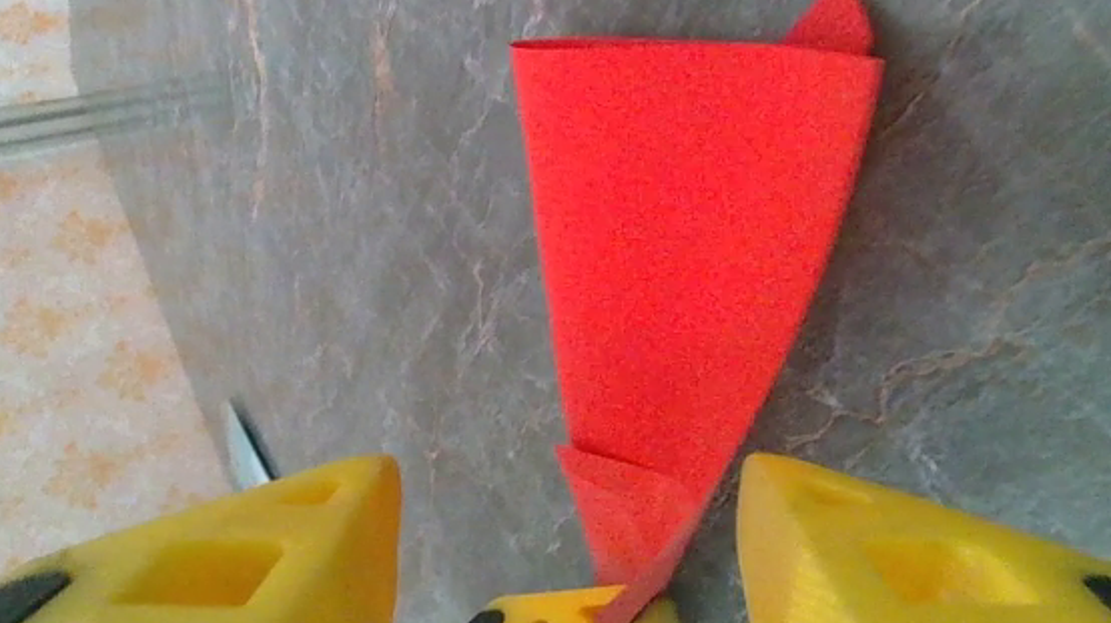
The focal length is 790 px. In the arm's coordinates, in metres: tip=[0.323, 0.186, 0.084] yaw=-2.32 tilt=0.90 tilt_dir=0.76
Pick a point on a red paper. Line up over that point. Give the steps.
Red paper: pixel (692, 163)
Spot straight below the gripper: (885, 307)
Gap right in the image ≈ -0.038 m
Gap up in the image ≈ 0.017 m
Image right, in the arm's axes = (cos(yaw), sin(yaw)) = (cos(-2.32), sin(-2.32)) = (-0.681, -0.732)
Image up, in the arm's axes = (-sin(yaw), cos(yaw)) = (0.732, -0.681)
Move = gap right * image right + gap up * image up = -0.038 * (-0.681, -0.732) + 0.017 * (0.732, -0.681) = (0.038, 0.016) m
New position = tip + move = (0.323, 0.186) + (0.038, 0.016) = (0.361, 0.202) m
Distance to move = sqrt(0.038^2 + 0.016^2) = 0.041 m
Already lined up (within 0.02 m)? 0.041 >= 0.02, so no
